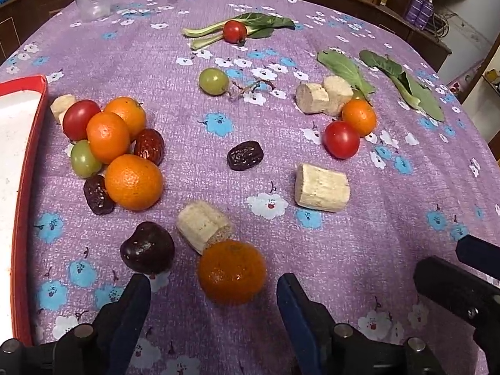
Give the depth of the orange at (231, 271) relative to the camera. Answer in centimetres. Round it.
12

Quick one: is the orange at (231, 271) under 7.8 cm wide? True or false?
True

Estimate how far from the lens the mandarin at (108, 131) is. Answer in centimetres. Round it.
15

